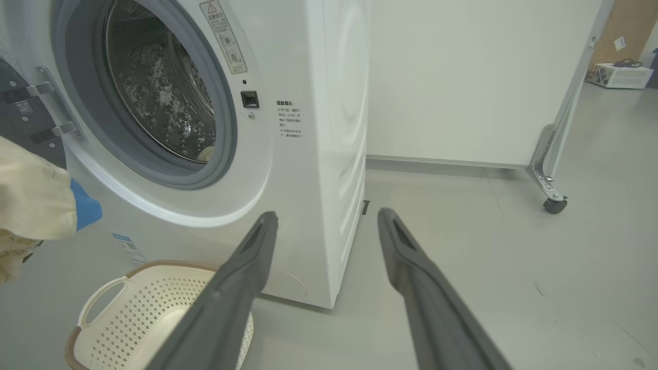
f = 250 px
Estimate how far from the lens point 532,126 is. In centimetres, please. approximately 86.0cm
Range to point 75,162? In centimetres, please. approximately 50.9cm
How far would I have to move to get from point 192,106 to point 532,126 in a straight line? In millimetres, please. approximately 1073mm
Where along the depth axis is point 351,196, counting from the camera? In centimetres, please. approximately 62.0cm
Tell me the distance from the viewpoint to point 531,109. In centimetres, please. approximately 83.4cm
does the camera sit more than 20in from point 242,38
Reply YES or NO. NO
